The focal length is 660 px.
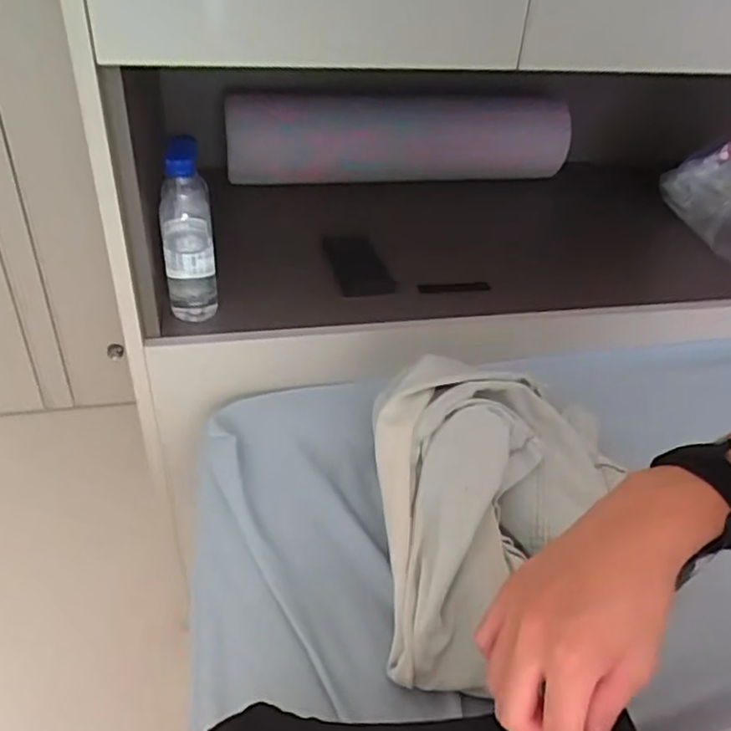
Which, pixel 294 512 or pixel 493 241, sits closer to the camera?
pixel 294 512

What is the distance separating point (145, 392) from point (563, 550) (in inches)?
22.26

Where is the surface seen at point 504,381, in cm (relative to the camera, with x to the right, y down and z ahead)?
(14.4, 1.7, 68.2)

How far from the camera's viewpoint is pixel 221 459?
0.676 m

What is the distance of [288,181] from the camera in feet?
4.148

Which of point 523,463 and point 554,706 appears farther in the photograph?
point 523,463

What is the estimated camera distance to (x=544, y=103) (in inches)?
53.98

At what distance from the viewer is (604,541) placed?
36.8 cm

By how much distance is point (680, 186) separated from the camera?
1.154 meters

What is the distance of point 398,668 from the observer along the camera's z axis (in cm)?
51.1

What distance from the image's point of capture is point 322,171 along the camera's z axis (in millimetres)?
1256

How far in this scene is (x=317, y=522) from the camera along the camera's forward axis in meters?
0.643

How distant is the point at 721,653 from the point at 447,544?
9.83 inches

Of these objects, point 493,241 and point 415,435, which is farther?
point 493,241

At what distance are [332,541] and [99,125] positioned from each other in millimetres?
446

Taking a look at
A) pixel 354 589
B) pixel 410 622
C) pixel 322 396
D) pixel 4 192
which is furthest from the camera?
pixel 4 192

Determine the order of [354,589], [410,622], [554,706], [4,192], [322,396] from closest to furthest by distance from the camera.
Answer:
[554,706], [410,622], [354,589], [322,396], [4,192]

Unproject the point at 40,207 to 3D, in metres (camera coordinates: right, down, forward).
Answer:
(-0.658, -0.319, 1.339)

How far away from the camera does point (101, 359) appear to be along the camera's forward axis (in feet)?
4.831

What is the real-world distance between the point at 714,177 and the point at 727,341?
354 mm

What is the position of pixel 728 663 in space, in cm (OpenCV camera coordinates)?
(30.1, 24.7, 54.8)

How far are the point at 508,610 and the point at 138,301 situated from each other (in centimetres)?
51.8

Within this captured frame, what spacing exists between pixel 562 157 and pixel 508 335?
2.318ft
